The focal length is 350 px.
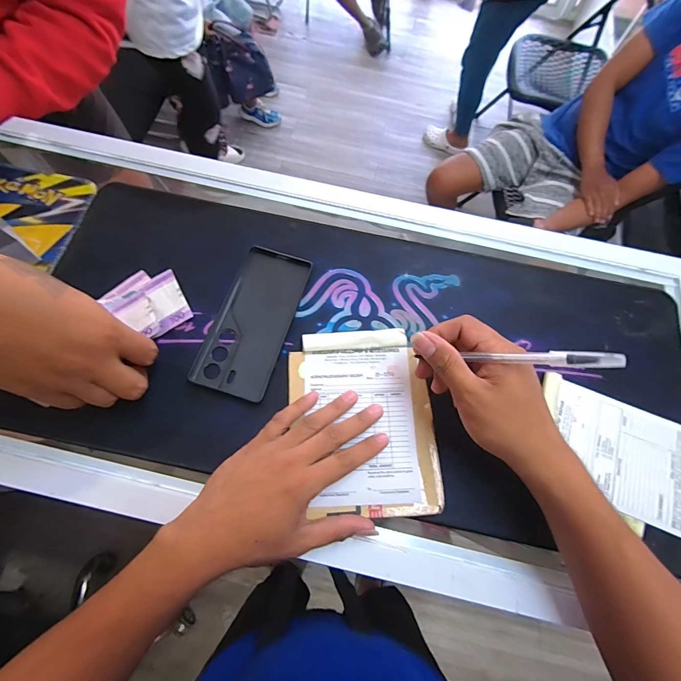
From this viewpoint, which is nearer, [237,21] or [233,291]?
[233,291]

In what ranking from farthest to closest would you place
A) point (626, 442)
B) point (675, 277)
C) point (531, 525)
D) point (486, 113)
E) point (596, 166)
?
point (486, 113) > point (596, 166) > point (675, 277) > point (626, 442) > point (531, 525)

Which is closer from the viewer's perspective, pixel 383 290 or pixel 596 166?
pixel 383 290

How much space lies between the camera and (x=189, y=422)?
34.3 centimetres

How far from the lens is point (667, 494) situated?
0.335 m

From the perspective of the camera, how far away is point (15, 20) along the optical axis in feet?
1.522

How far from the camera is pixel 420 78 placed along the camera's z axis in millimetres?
1996

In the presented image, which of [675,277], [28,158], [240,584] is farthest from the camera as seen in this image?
[240,584]

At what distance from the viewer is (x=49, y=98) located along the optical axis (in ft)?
1.560

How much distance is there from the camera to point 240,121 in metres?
1.834

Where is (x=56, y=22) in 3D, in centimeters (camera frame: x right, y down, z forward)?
(-38.1, -42.7, 47.6)

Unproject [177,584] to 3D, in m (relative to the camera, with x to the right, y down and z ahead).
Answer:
(-0.116, 0.174, 0.253)

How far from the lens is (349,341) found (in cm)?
36.5

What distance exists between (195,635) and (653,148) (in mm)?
1915

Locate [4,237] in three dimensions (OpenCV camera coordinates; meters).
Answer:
(-0.332, -0.102, 0.350)

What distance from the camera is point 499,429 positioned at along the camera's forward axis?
26.6 cm

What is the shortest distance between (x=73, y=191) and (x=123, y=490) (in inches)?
13.79

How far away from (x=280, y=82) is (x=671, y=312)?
2133 millimetres

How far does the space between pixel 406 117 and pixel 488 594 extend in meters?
2.176

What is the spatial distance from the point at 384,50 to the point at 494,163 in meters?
1.362

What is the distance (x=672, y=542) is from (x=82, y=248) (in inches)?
25.92

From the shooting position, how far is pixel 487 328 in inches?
11.35
